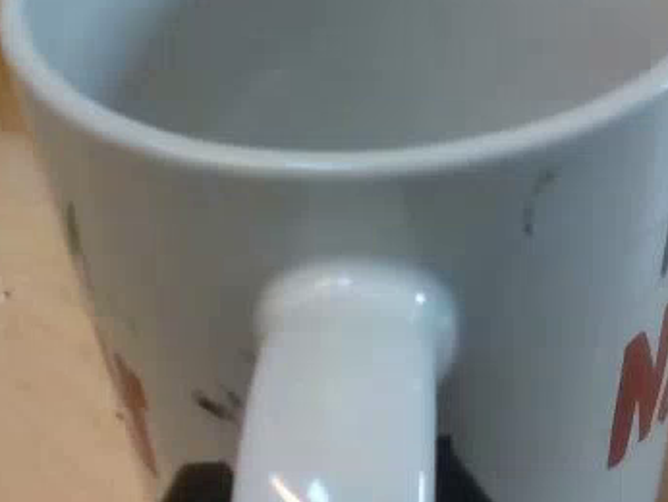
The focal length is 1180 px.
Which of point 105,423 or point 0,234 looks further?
point 0,234

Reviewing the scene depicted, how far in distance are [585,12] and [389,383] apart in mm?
78

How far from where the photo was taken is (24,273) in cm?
32.2

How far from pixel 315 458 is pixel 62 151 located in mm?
47

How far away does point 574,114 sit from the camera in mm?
107

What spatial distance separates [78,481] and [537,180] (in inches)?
7.88

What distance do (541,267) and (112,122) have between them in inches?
1.73

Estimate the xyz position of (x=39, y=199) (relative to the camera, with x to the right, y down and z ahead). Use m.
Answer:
(-0.085, -0.015, 0.338)

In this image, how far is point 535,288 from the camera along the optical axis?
0.117 m

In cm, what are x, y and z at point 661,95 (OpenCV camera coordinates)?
(3.0, -1.4, 11.1)

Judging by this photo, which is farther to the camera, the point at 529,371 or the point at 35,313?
the point at 35,313

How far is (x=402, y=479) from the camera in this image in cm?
9.3

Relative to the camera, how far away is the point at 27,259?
32.5 centimetres

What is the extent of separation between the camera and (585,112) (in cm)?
10.8

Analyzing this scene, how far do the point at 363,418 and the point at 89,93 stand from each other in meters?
0.071

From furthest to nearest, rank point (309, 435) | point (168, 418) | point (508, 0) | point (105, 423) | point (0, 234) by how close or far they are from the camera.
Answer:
point (0, 234) > point (105, 423) > point (508, 0) > point (168, 418) > point (309, 435)

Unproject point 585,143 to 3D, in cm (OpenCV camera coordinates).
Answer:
(2.3, -1.0, 10.8)

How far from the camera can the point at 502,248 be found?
112 mm

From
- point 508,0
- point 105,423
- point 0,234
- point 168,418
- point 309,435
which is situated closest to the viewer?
point 309,435

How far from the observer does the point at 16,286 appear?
319mm

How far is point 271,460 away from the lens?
3.64 inches

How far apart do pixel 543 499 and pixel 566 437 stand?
12 mm

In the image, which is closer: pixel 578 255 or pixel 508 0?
pixel 578 255
